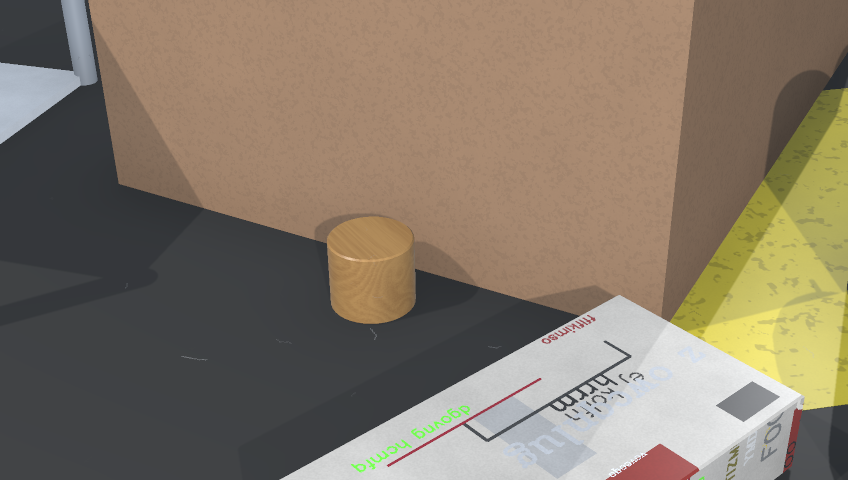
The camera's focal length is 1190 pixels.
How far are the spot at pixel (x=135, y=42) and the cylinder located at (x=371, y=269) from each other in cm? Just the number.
17.7

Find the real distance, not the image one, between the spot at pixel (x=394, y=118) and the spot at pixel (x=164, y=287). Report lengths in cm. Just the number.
13.2

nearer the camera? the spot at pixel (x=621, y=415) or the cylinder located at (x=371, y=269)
spot at pixel (x=621, y=415)

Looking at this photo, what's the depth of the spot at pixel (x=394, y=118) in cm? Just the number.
52.2

